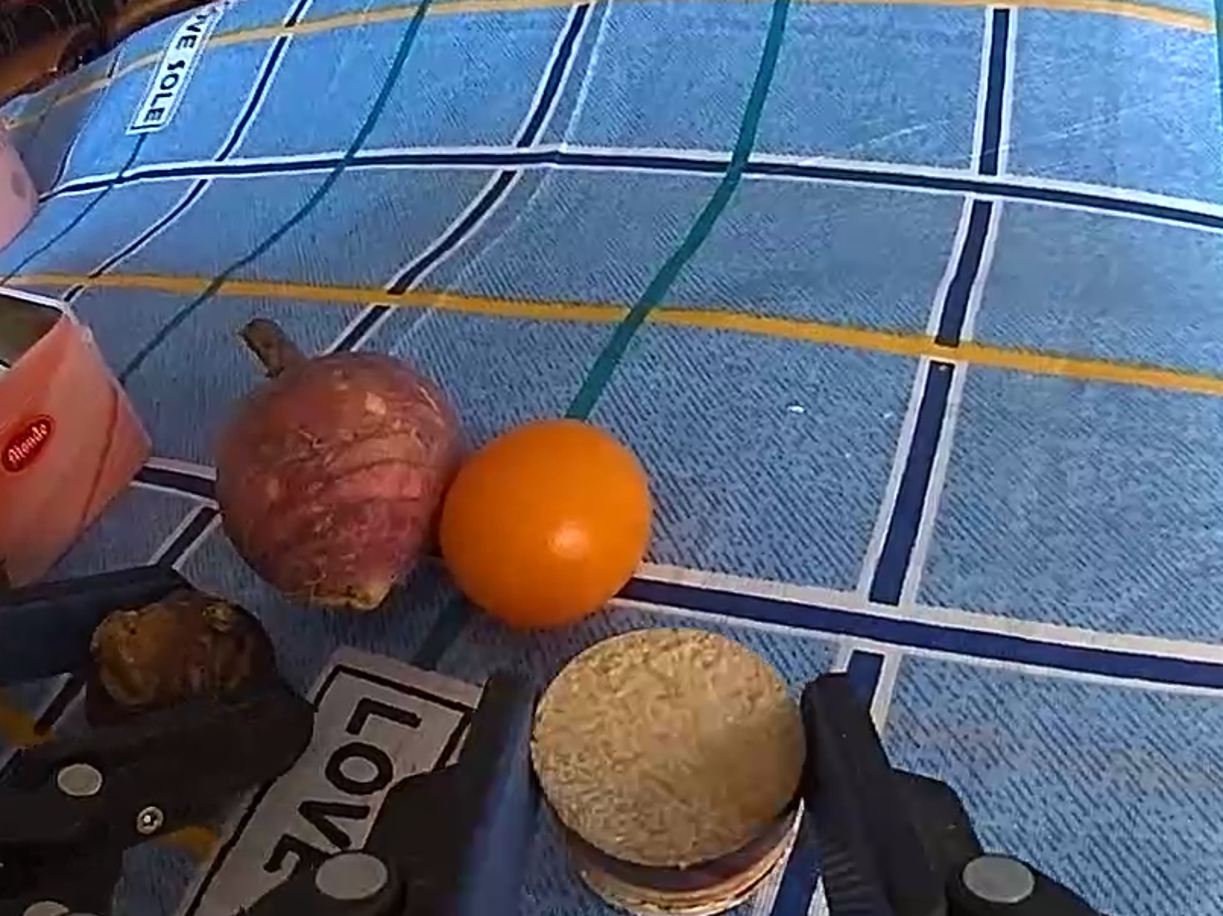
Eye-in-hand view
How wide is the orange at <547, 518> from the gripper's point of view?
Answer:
0.038 m
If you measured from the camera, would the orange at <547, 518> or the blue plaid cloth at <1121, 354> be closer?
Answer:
the orange
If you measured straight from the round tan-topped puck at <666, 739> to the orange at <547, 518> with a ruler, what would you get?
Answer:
0.057 m
